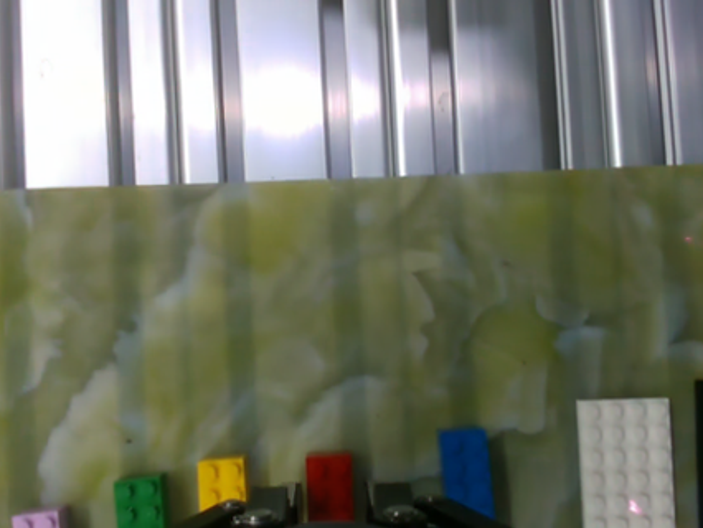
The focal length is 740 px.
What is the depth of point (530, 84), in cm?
27.8
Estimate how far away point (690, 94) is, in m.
0.278
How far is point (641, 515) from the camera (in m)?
0.263
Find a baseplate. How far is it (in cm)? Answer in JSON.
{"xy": [622, 426], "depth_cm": 26.5}
